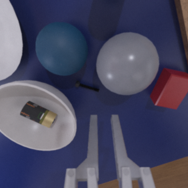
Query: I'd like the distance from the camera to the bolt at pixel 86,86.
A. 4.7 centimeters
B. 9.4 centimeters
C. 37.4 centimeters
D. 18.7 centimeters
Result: D
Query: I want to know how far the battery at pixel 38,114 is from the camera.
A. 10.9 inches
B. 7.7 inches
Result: B
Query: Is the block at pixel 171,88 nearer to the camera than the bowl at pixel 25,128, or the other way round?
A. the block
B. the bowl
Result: A
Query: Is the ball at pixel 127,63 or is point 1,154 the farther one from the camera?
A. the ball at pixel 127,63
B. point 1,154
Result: B
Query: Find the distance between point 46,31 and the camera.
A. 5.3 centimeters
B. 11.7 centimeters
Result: B
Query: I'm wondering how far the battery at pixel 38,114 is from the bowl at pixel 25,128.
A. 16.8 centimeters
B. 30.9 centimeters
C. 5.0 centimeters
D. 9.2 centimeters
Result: C
